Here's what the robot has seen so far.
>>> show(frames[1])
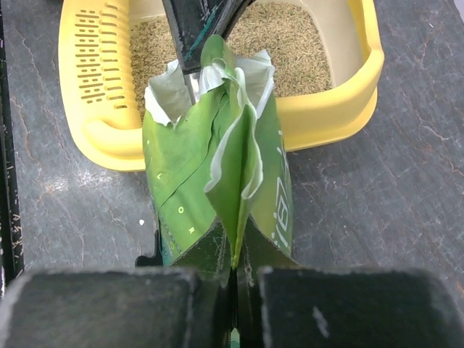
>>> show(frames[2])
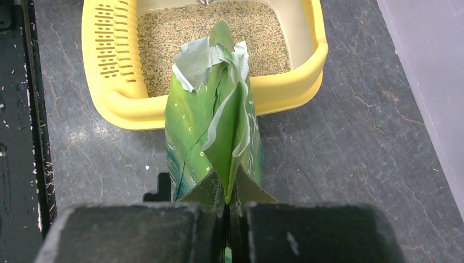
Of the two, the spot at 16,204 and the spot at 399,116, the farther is the spot at 399,116.
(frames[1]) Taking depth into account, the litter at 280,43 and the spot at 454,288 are 41.2 centimetres apart.
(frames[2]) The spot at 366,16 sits 51.7 centimetres from the camera.
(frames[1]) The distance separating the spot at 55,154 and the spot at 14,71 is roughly 14.3 centimetres.
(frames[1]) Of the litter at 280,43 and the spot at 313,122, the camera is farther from the litter at 280,43.
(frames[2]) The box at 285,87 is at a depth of 31.9 centimetres.
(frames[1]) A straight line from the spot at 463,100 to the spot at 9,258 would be 67.3 centimetres long.
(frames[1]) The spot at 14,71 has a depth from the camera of 45.0 centimetres.
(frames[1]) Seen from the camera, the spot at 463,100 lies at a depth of 46.3 centimetres.
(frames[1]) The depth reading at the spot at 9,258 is 39.7 centimetres.
